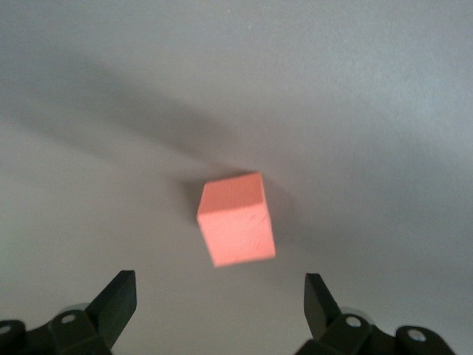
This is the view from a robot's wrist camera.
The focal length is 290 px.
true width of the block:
6 centimetres
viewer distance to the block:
25 centimetres
